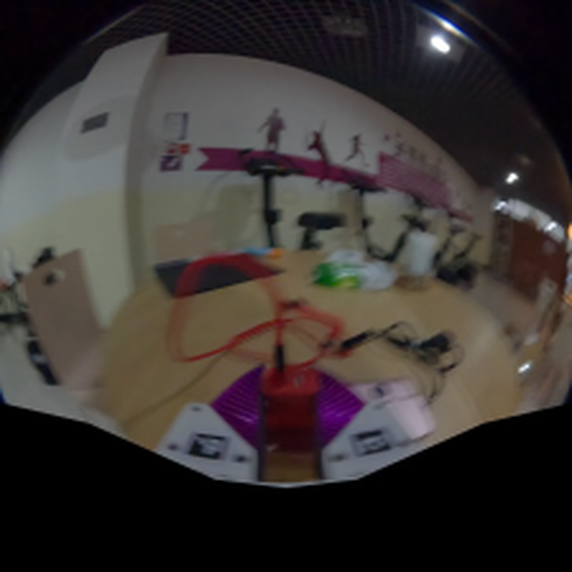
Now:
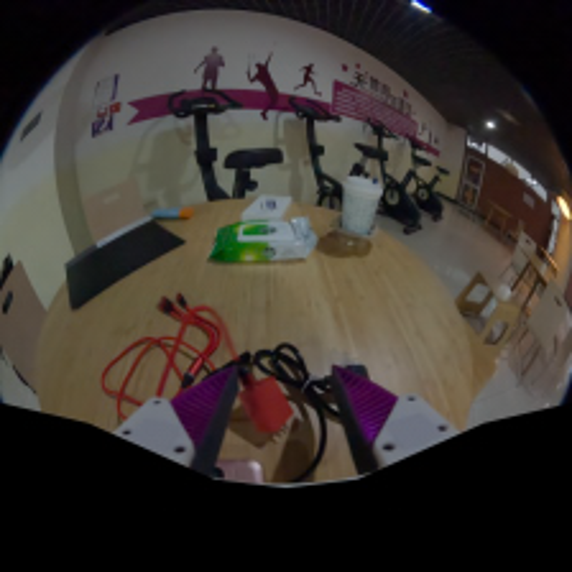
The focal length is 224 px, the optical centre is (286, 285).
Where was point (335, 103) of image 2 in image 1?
[381, 174]
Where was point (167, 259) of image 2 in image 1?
[273, 279]
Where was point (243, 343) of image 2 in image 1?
[361, 330]
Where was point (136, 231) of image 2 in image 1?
[232, 257]
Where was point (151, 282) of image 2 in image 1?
[265, 291]
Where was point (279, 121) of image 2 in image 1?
[333, 191]
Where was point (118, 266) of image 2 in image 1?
[224, 277]
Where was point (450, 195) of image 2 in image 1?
[484, 261]
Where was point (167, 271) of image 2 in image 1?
[277, 286]
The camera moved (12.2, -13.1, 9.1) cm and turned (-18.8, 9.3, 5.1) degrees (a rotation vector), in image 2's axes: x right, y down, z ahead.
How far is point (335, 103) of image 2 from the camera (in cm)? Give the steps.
In image 1: (381, 174)
Lens distortion: too large to triangulate
Estimated depth ~ 194.0 cm
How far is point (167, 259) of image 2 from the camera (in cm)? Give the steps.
In image 1: (273, 279)
Lens distortion: too large to triangulate
Estimated depth ~ 42.5 cm
